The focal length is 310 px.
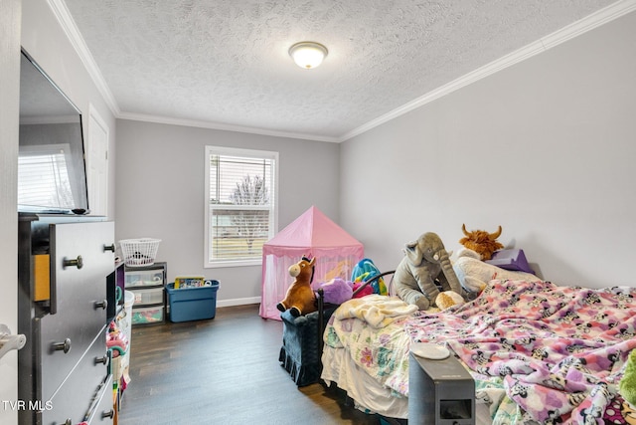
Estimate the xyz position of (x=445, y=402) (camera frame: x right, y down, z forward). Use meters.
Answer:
(0.33, 0.49, 0.80)

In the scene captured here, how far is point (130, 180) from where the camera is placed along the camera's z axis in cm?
381

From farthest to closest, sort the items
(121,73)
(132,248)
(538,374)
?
(132,248)
(121,73)
(538,374)

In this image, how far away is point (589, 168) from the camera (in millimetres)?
1982

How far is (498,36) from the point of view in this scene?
2135 millimetres

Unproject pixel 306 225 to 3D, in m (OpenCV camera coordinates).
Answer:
(-0.14, 0.15, 3.71)

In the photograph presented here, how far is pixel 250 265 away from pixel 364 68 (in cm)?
301

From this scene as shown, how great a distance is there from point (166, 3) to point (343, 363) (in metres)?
2.46

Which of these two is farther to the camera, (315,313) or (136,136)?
(136,136)

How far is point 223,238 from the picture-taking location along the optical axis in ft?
14.2

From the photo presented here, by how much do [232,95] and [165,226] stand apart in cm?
193

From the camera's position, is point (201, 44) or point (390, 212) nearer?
point (201, 44)

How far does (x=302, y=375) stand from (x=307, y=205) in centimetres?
283

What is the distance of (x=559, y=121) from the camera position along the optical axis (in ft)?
7.02

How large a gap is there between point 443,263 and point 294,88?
209cm

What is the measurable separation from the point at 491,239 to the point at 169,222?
143 inches

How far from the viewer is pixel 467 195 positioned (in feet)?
9.17

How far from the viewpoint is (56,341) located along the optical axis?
821 millimetres

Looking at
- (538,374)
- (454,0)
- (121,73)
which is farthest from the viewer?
(121,73)

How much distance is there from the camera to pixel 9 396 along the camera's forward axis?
0.64 m

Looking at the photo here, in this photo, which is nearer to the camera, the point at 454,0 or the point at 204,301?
the point at 454,0

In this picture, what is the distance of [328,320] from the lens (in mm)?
2283

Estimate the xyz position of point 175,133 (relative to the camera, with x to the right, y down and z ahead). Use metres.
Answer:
(-1.85, -1.02, 4.03)
